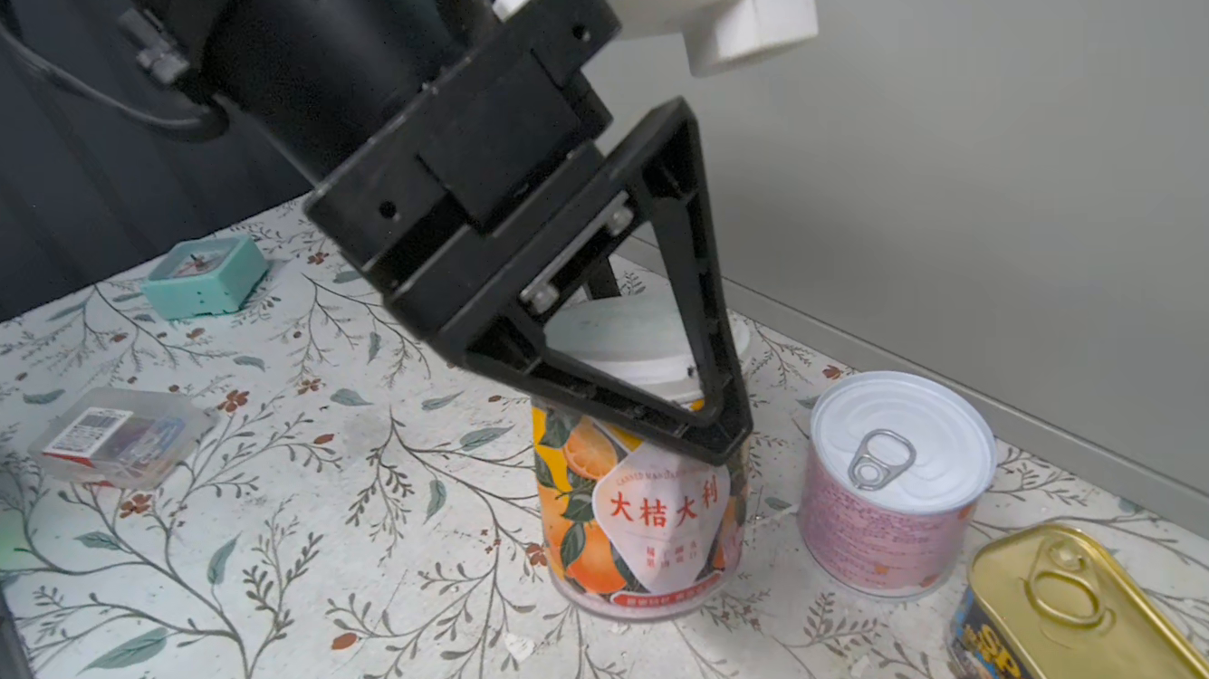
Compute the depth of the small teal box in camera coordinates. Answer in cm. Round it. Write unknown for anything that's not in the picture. 45 centimeters.
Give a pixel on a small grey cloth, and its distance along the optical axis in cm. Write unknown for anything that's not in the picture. unknown
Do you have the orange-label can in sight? Yes.
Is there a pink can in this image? Yes.
